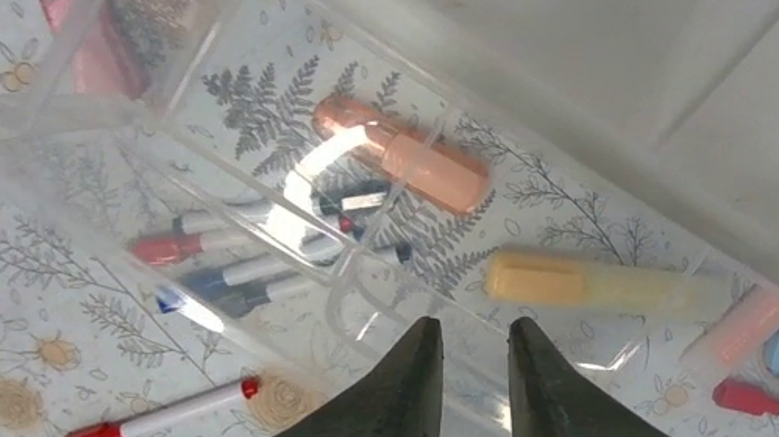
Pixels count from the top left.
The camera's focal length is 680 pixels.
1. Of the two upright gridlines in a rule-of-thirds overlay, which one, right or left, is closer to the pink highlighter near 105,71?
Left
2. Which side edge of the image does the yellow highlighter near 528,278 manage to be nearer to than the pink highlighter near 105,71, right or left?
Right
